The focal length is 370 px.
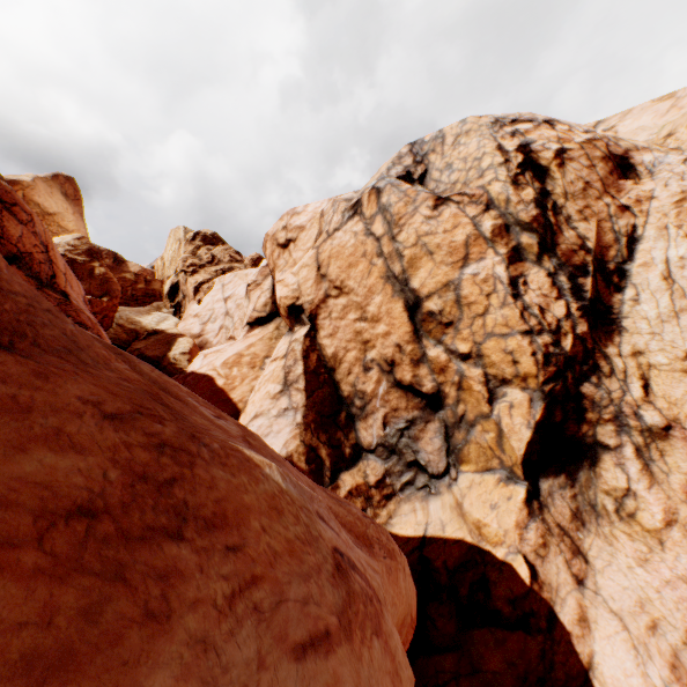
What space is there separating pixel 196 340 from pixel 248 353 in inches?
821

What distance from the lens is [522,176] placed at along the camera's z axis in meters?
16.6

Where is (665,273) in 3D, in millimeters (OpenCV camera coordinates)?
(13587, -2953, 15655)

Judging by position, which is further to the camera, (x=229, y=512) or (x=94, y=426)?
(x=229, y=512)

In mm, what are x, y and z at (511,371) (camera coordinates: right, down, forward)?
(6649, 1120, 14659)

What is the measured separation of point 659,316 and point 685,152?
11.3m

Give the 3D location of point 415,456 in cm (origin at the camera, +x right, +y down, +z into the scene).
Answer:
(338, 527, 1734)

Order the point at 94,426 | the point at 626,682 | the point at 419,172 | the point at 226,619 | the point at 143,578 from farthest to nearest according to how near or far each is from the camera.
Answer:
the point at 419,172 → the point at 626,682 → the point at 94,426 → the point at 226,619 → the point at 143,578

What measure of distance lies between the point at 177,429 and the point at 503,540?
13.8 meters

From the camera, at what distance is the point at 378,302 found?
18.0m

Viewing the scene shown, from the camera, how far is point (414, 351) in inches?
670

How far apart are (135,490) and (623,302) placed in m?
19.2

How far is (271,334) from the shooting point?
79.2 ft

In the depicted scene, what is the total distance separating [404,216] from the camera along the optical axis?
57.4 ft

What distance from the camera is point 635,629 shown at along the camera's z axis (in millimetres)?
10499

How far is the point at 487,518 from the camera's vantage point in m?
13.7

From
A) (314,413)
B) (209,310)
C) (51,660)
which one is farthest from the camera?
(209,310)

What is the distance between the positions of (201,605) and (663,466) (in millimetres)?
16924

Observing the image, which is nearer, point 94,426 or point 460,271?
point 94,426

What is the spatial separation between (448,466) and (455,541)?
3.42m

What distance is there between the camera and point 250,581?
179cm

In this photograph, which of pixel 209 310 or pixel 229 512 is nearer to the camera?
pixel 229 512

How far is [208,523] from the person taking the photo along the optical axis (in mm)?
1895
